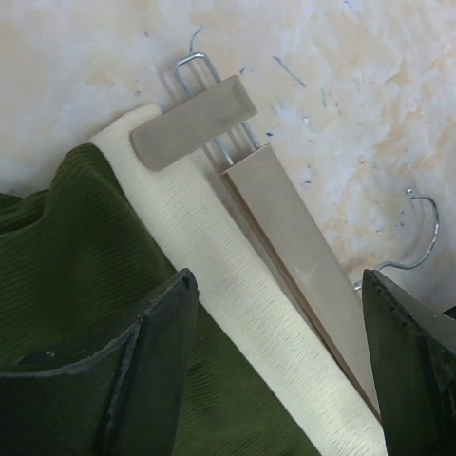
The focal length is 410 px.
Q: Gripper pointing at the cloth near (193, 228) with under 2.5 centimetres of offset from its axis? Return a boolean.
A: False
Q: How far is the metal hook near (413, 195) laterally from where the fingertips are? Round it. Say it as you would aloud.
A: Right: nine centimetres.
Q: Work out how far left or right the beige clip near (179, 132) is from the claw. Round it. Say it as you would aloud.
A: Left: five centimetres.
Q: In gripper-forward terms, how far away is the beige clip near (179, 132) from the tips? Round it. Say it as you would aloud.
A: Seven centimetres.
